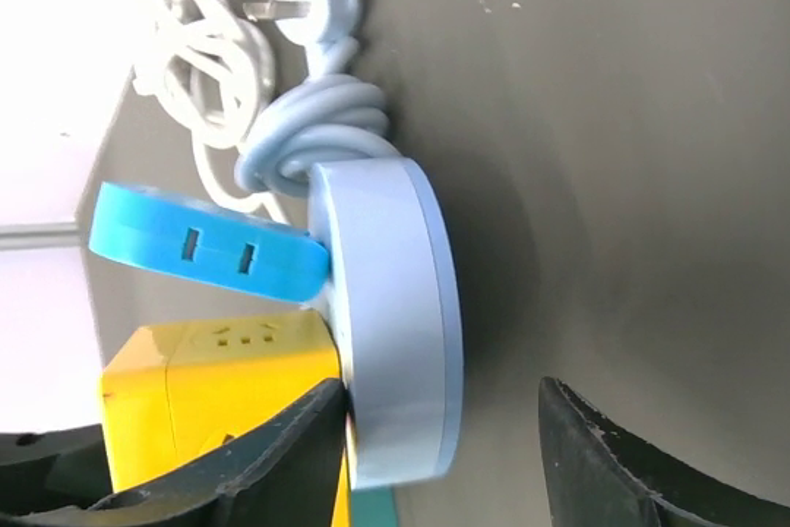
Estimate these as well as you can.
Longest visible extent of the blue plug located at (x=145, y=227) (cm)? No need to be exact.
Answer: 6 centimeters.
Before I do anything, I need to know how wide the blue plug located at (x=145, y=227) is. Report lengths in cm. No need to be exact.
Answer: 2 centimeters.
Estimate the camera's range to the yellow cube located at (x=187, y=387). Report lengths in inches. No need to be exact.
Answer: 6 inches.
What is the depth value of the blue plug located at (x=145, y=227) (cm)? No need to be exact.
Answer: 13 centimeters.
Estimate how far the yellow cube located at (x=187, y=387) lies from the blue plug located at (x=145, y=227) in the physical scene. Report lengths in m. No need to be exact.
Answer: 0.04 meters.
